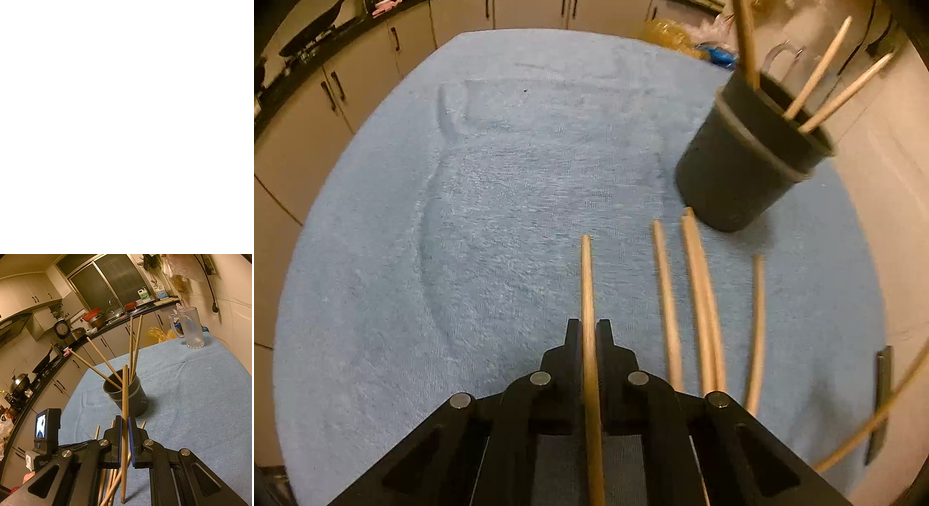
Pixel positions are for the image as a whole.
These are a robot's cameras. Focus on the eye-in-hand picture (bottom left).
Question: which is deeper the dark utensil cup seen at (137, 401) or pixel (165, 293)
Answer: pixel (165, 293)

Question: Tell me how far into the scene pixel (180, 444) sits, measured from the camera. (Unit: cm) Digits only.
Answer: 18.6

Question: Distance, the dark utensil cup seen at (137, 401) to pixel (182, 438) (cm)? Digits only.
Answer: 12.8

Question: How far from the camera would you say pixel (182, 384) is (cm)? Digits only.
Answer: 29.7

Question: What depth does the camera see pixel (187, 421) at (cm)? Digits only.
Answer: 21.8

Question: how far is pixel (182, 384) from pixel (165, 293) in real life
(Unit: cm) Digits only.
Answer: 162.3

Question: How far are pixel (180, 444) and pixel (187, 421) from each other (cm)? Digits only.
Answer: 5.5

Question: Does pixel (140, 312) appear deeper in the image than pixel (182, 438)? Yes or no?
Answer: yes

